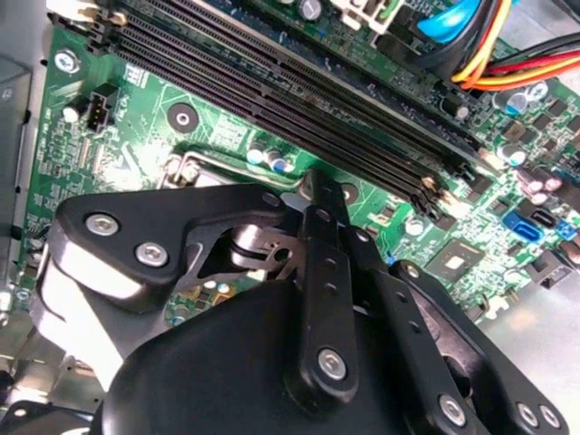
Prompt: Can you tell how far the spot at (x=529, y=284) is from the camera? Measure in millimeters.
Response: 194 millimeters, roughly.

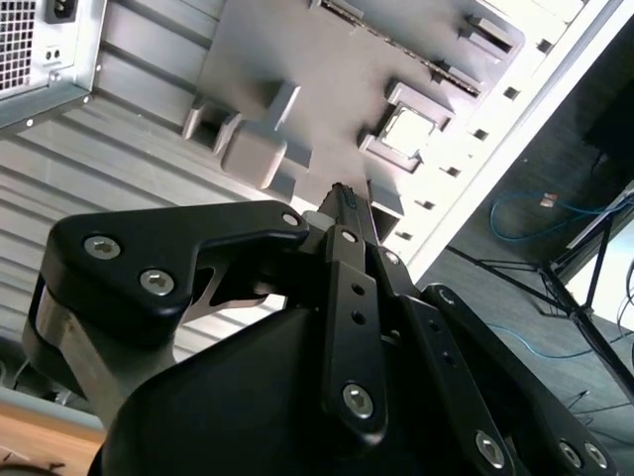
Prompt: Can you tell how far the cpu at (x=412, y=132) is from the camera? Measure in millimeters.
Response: 327 millimeters, roughly.

